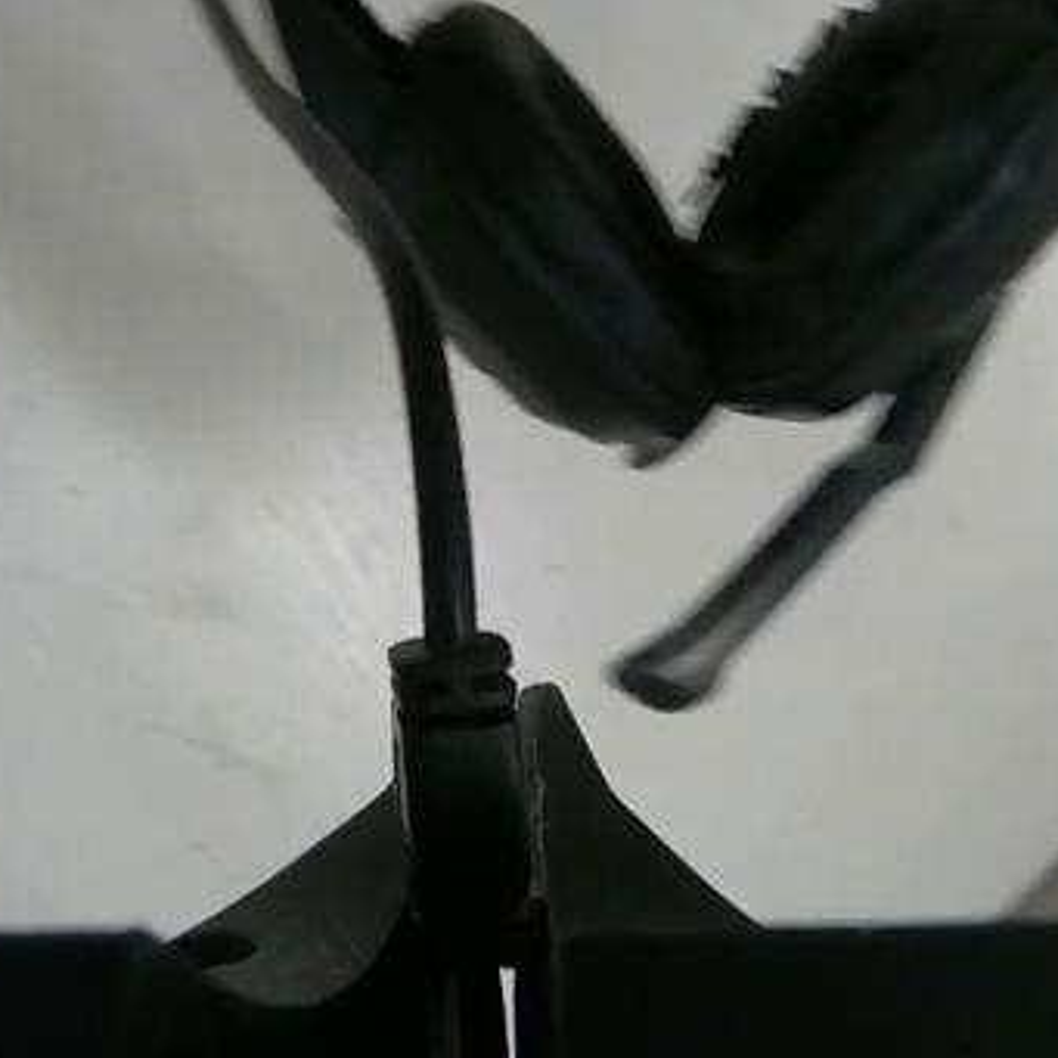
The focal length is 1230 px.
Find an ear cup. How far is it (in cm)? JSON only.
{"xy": [898, 181], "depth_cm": 20.3}
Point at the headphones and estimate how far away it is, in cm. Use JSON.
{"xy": [954, 122], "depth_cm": 19.8}
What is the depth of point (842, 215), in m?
0.209
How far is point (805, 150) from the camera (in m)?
0.217
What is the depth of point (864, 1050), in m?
0.032
